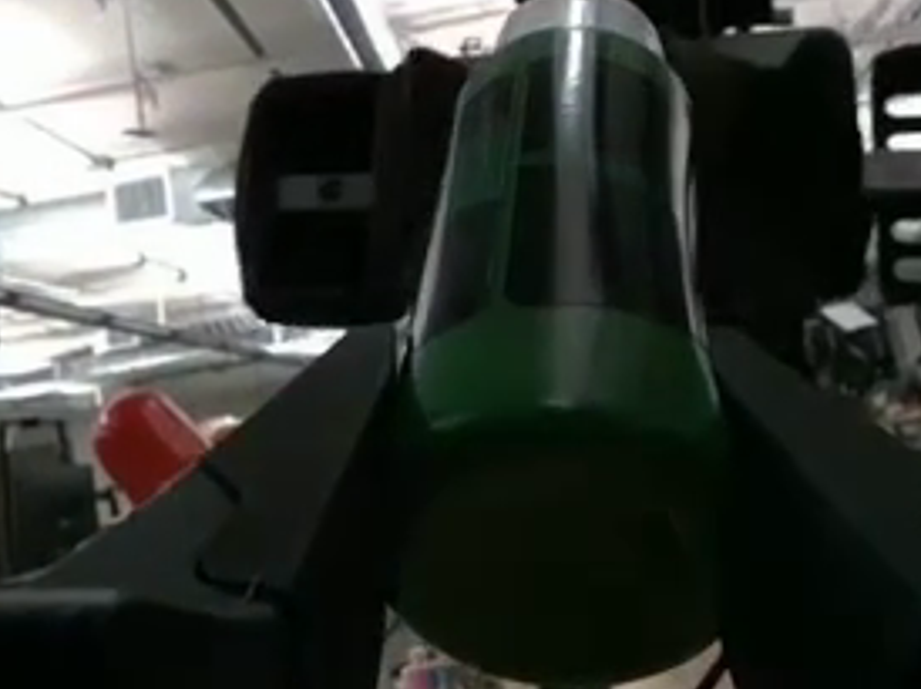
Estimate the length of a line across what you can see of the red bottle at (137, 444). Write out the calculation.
Actual size ≈ 5.8 cm
Endpoints: (104, 472), (180, 410)
Apparent size = √((180 − 104)² + (472 − 410)²) = 98 px
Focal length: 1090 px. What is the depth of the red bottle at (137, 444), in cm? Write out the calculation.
Distance = focal length × actual size / apparent size = 1090 × 5.8 / 98 = 64.5 cm
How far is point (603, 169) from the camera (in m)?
0.112
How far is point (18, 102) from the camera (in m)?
4.406
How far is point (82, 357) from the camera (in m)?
5.584
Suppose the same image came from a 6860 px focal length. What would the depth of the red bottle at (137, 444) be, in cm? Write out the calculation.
Distance = focal length × actual size / apparent size = 6860 × 5.8 / 98 = 406.0 cm
